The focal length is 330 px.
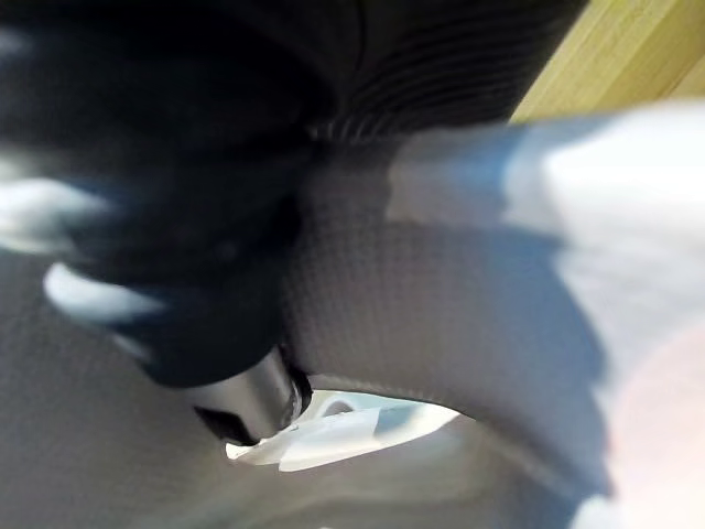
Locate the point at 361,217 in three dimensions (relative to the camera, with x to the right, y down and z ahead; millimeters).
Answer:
(3, -9, 49)

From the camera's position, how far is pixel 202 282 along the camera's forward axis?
1.74 inches

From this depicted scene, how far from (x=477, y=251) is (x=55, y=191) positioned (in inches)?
2.00

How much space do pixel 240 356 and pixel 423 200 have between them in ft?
0.12

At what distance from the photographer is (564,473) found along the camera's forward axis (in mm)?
59

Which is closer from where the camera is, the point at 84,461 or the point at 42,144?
the point at 42,144

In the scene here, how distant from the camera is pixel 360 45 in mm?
42

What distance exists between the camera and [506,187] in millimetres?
40

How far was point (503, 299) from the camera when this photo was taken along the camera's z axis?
1.84 inches

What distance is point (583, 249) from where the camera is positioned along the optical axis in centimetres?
4.0

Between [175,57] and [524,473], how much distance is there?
86 mm

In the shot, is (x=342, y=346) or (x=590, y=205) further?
(x=342, y=346)

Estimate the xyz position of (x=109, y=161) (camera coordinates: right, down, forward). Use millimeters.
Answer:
(-24, -12, 34)

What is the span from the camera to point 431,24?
0.144 ft

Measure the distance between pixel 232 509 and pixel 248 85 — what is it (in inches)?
3.09

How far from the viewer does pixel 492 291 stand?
47mm

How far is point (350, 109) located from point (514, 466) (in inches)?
2.90

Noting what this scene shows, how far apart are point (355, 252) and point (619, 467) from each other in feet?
0.17

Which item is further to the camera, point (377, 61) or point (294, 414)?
point (294, 414)

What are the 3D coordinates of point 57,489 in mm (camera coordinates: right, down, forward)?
(-47, 35, 54)

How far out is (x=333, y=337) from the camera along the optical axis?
2.39 inches
